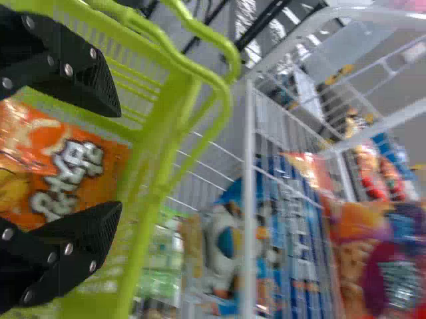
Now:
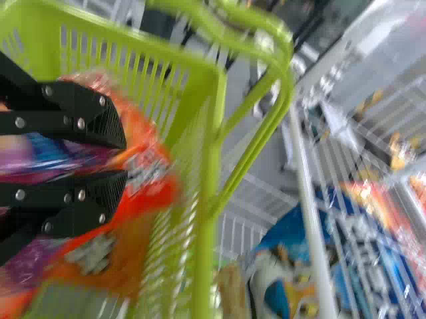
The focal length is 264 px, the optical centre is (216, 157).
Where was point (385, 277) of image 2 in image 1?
[307, 224]
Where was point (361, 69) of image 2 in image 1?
[334, 41]
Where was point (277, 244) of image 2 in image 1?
[230, 199]
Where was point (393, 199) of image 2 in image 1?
[326, 166]
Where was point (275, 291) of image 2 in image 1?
[224, 236]
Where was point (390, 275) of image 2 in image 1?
[310, 223]
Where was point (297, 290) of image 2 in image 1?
[241, 235]
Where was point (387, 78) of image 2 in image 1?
[357, 53]
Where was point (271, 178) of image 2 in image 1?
[240, 143]
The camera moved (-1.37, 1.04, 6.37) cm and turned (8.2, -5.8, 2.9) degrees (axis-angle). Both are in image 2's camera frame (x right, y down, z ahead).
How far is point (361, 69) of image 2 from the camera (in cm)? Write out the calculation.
In image 1: (334, 41)
Lens distortion: small
With the camera's turn undone = (334, 41) rotated by (-8.2, 5.8, -2.9) degrees = (355, 73)
Parallax in x = 355 - 361 = -6 px, too small to triangulate
Depth by eye ~ 218.0 cm
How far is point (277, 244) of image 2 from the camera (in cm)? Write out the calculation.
In image 1: (230, 199)
Lens distortion: small
With the camera's turn undone = (230, 199) rotated by (-8.2, 5.8, -2.9) degrees = (261, 238)
Parallax in x = 261 - 277 = -16 px
Pixels from centre = 261 - 216 = 45 px
Depth = (focal length * move right - pixels from centre * move ahead) / parallax = (264 * (-1.37) - 45 * 6.37) / (-16) = (-361.68 - 286.65) / (-16) = -648.33 / (-16) = 40.5 cm
